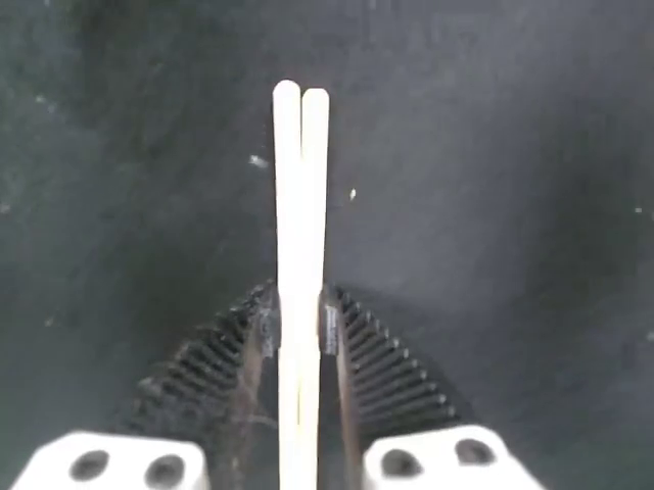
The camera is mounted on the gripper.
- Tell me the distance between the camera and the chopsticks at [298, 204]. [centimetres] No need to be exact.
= 11
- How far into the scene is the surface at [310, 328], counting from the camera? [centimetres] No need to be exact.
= 12
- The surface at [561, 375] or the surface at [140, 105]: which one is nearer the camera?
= surface at [140, 105]
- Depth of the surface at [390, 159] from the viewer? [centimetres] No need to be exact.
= 11
